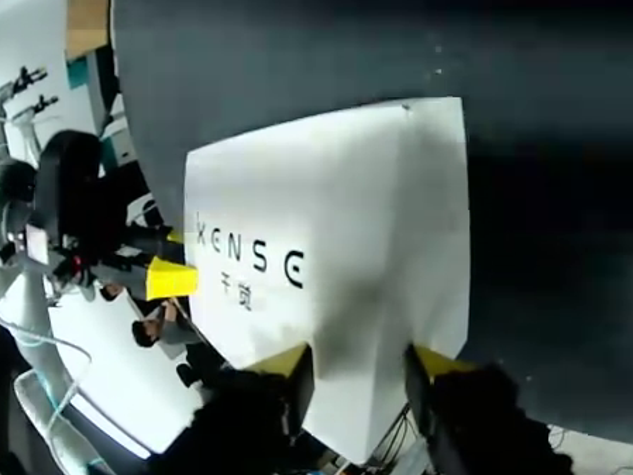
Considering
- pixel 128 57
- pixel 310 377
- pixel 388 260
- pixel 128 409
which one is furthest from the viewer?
pixel 128 409

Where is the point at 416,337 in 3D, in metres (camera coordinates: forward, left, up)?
(0.104, -0.038, -0.039)

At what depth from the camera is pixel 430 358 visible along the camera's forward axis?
3.50 inches

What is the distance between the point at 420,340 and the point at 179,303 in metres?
1.728

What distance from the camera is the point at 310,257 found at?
109 mm

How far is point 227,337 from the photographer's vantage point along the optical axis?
0.601 ft

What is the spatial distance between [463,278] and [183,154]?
0.355 meters

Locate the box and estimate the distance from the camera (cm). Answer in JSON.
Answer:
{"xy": [334, 226], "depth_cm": 9.8}

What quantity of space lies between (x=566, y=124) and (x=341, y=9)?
4.61 inches

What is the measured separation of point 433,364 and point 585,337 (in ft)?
0.336

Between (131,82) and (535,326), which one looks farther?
(131,82)

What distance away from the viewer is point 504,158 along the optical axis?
10.1cm

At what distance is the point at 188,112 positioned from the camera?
288 millimetres

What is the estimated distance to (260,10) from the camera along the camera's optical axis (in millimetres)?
151

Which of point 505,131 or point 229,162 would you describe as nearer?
point 505,131

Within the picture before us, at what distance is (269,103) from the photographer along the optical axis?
0.188 m

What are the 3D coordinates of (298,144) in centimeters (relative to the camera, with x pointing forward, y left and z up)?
(11.0, 0.8, 3.6)

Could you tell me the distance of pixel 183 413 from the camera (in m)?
2.893
